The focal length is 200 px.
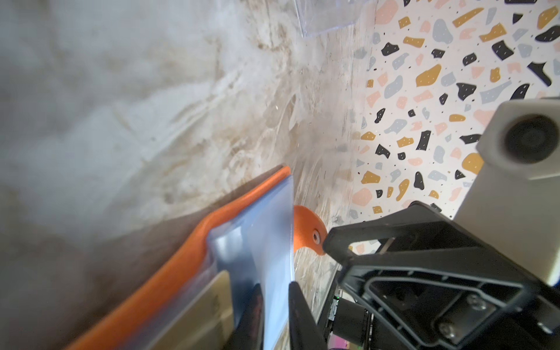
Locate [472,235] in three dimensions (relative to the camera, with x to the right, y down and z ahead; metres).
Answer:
(0.124, 0.030, 0.124)

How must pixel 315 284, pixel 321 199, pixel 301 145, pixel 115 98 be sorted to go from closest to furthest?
pixel 115 98, pixel 301 145, pixel 321 199, pixel 315 284

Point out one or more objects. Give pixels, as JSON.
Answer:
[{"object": "lifted clear sleeve page", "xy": [266, 229]}]

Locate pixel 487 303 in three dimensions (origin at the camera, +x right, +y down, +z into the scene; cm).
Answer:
(10.2, 5.3, 9.4)

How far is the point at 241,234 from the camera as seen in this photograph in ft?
0.262

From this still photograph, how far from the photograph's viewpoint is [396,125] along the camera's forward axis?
0.587 meters

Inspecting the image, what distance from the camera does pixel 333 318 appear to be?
364mm

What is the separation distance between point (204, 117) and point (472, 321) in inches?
5.99

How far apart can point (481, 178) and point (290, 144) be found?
0.397ft

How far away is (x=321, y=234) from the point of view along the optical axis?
0.446 feet

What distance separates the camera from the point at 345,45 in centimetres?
23.5

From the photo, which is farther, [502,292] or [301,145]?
[301,145]

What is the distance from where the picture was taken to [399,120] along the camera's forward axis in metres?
0.582

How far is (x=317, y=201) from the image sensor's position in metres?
0.213

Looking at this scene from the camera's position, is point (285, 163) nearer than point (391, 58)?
Yes

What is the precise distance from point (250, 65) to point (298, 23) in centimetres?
6.0

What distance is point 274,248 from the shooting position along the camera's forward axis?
108 mm
